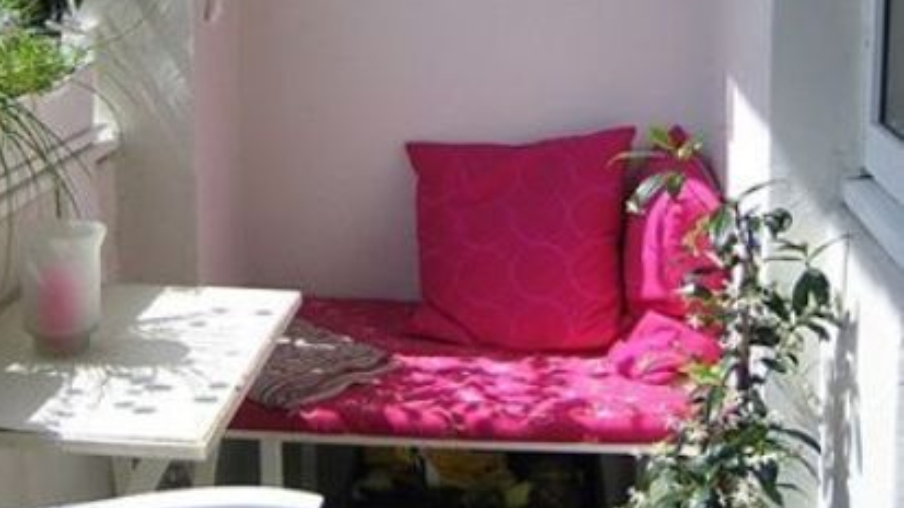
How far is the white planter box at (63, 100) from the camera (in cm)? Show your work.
Edge pixels: (67, 76), (67, 141)
Physical size ≈ 12.5 cm
Size in the image = 141 − 76 = 65 px
Focal length ≈ 1480 px
Depth = focal length × physical size ÷ size in the image = 1480 × 12.5 ÷ 65 = 284.6 cm
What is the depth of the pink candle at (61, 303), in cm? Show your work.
Edge pixels: (52, 265), (61, 341)
Physical size ≈ 11.8 cm
Size in the image = √((61 − 52)² + (341 − 265)²) = 77 px
Depth = focal length × physical size ÷ size in the image = 1480 × 11.8 ÷ 77 = 226.8 cm
